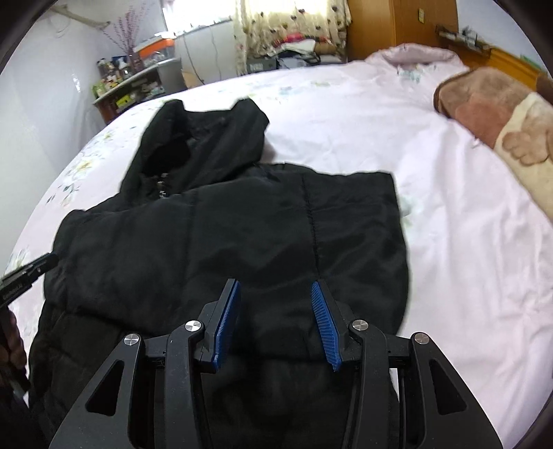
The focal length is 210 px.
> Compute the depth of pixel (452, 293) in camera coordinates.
0.137 m.
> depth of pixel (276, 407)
0.088 m.
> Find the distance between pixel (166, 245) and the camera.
0.140 m.
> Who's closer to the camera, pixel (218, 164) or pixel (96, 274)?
Pixel (96, 274).
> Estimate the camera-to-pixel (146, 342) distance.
0.065 m.
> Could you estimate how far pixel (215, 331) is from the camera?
0.071 m.
